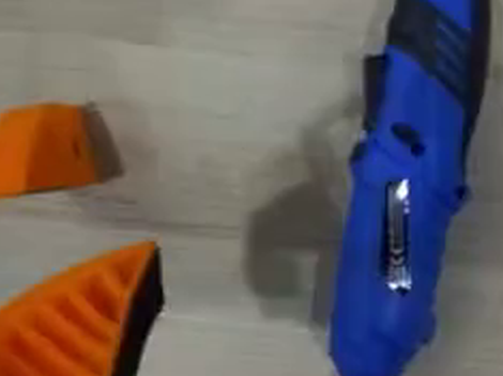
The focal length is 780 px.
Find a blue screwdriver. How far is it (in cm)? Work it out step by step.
Location: (429, 71)
Edge pixels: (354, 177), (466, 195)
Span in pixels = √((466 - 354)² + (195 - 177)²) = 113 px
Physical span ≈ 5.3 cm
Depth = focal length × physical span / span in pixels = 780 × 5.3 / 113 = 36.6 cm
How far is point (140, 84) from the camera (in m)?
0.389
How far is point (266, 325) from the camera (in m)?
0.397
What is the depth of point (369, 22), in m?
0.384
